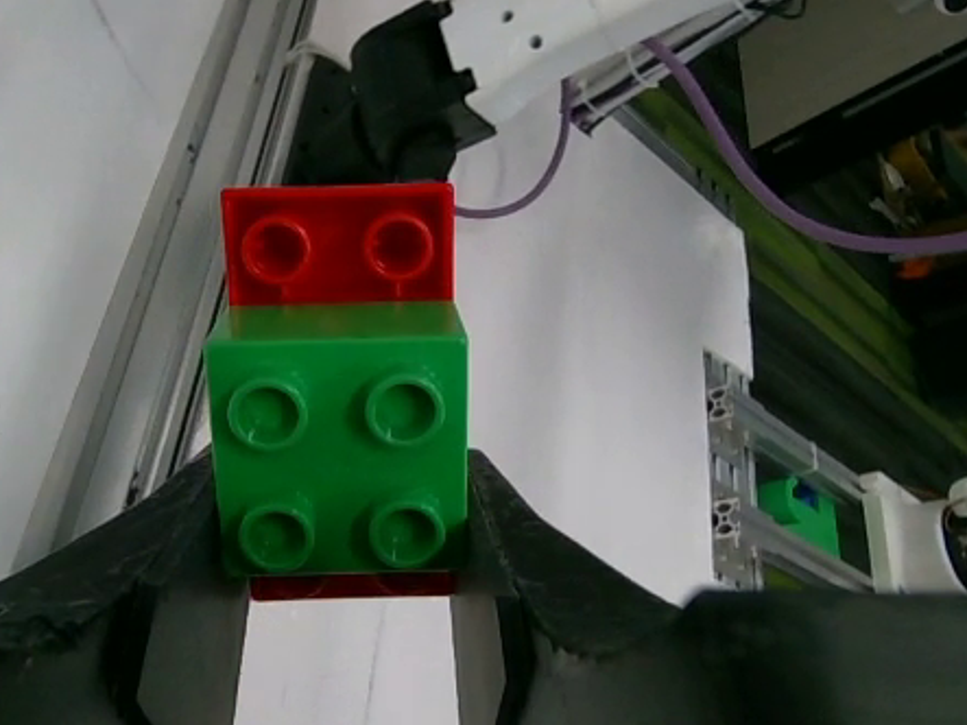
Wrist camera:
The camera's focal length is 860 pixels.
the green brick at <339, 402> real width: 1.3 in
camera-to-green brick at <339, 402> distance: 4.2 in
